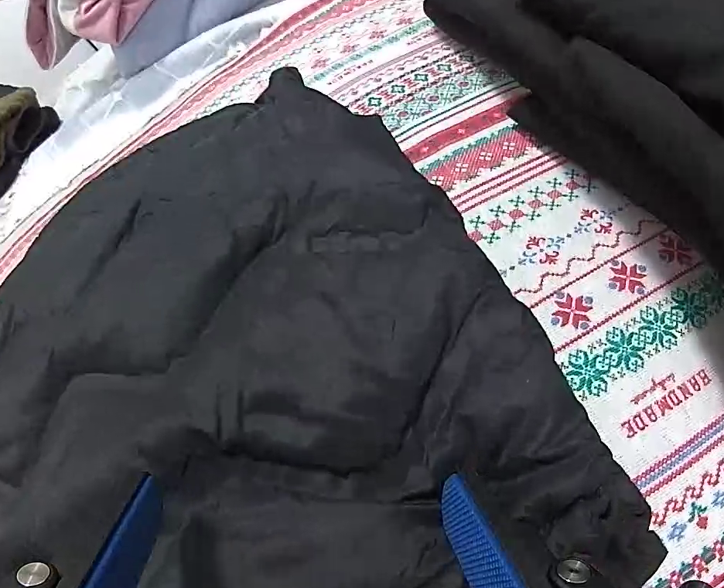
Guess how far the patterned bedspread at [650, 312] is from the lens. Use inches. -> I'd say 6.1 inches.
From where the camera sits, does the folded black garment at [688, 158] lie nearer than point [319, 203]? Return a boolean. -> True
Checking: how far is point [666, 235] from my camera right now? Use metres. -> Close to 0.168 metres.
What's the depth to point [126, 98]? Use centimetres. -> Depth: 52.8 centimetres.
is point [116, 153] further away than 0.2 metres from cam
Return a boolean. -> True
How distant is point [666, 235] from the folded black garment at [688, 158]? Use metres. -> Around 0.065 metres.
